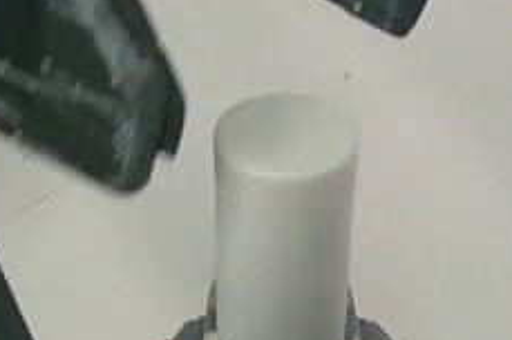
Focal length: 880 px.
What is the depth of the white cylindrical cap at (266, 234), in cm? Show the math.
Real size ~ 1.5 cm
Endpoints: (217, 234), (349, 234)
Apparent size = 349 - 217 = 132 px
Depth = focal length * real size / apparent size = 880 * 1.5 / 132 = 10.0 cm
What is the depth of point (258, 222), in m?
0.097
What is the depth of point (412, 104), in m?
0.588
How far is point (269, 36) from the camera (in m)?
0.636
